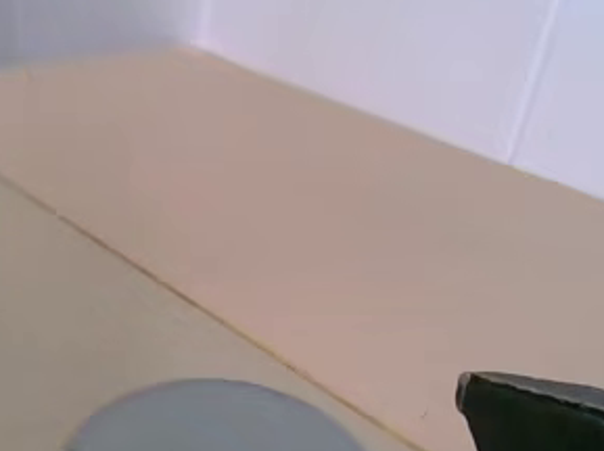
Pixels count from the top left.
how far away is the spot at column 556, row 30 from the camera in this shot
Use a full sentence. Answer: Relative to the camera, the spot at column 556, row 30 sits at a depth of 721 millimetres.
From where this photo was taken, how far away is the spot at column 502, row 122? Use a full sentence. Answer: Measured from the camera, the spot at column 502, row 122 is 760 millimetres away.
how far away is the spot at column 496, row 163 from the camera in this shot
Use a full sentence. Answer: The picture puts the spot at column 496, row 163 at a depth of 775 millimetres.
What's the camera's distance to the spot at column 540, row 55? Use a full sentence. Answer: The camera sees the spot at column 540, row 55 at a depth of 733 millimetres.
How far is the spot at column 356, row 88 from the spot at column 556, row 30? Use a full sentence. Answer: From the spot at column 356, row 88 to the spot at column 556, row 30 it is 190 millimetres.
